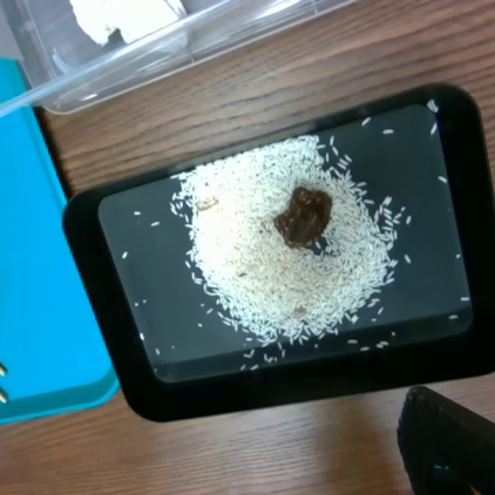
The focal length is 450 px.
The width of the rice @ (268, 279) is 13 centimeters.
